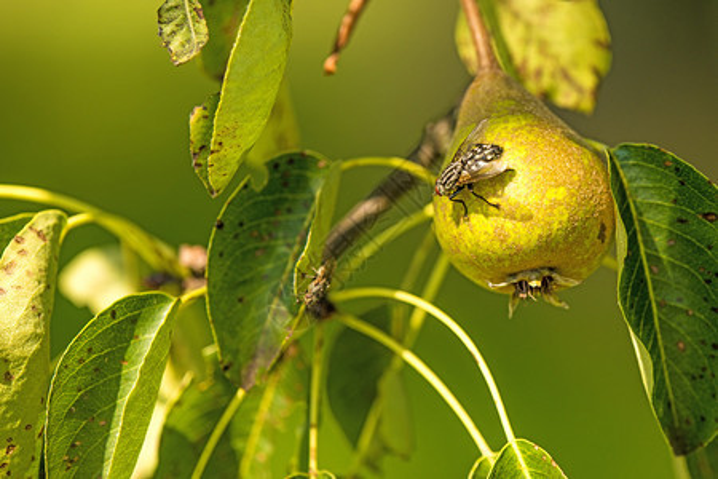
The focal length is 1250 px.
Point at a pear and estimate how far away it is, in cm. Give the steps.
Pixel: (520, 195)
Opposite edges: (485, 71), (556, 304)
Span in the image = √((556 - 485)² + (304 - 71)²) = 244 px
True span ≈ 4.3 cm
Depth = focal length × true span / span in the image = 1250 × 4.3 / 244 = 22.0 cm
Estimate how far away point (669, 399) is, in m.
0.232
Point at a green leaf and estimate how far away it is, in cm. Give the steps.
Pixel: (260, 265)
Opposite edges: (232, 380), (289, 154)
Span in the image = √((289 - 232)² + (380 - 154)²) = 233 px
True span ≈ 4.6 cm
Depth = focal length × true span / span in the image = 1250 × 4.6 / 233 = 24.7 cm
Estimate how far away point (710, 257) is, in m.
0.230
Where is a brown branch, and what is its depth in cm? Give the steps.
Pixel: (374, 211)
Opposite edges: (303, 300), (453, 112)
Span in the image = √((453 - 303)² + (300 - 112)²) = 241 px
True span ≈ 5.3 cm
Depth = focal length × true span / span in the image = 1250 × 5.3 / 241 = 27.5 cm
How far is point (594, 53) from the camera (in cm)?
31.0
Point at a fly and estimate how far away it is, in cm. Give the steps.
Pixel: (469, 168)
Opposite edges: (447, 195), (490, 144)
Span in the image = √((490 - 447)² + (195 - 144)²) = 67 px
True span ≈ 1.2 cm
Depth = focal length × true span / span in the image = 1250 × 1.2 / 67 = 22.4 cm
